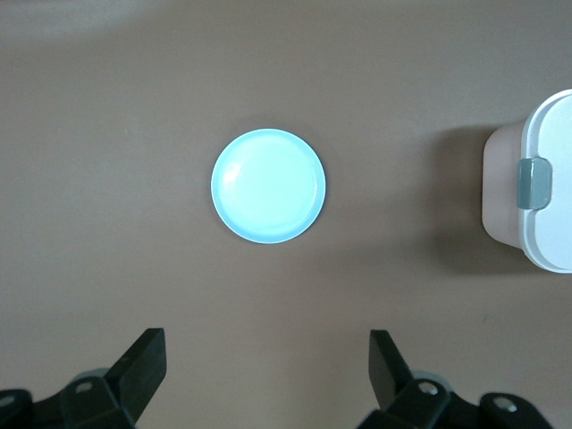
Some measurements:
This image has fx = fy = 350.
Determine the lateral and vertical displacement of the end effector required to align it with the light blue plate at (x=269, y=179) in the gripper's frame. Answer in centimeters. left 2.3 centimeters; up 9.0 centimeters
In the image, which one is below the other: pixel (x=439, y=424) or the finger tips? pixel (x=439, y=424)
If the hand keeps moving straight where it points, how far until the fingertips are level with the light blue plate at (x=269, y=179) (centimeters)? 41.8 centimeters
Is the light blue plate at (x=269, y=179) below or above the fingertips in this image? above
